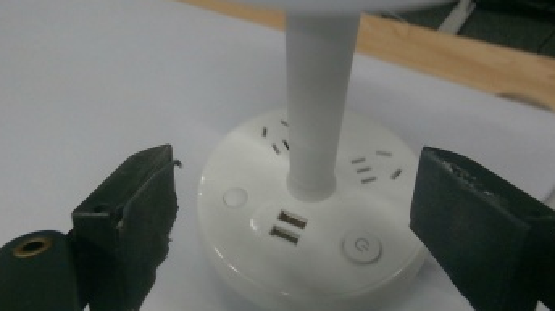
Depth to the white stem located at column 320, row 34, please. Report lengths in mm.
Its depth is about 104 mm.
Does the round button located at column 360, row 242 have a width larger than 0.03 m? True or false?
False
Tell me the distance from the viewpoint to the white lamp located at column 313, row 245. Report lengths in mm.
About 153 mm from the camera.
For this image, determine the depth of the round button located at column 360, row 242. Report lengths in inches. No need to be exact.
It's 6 in away.
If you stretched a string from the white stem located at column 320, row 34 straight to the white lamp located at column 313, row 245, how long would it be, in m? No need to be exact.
That's roughly 0.09 m.
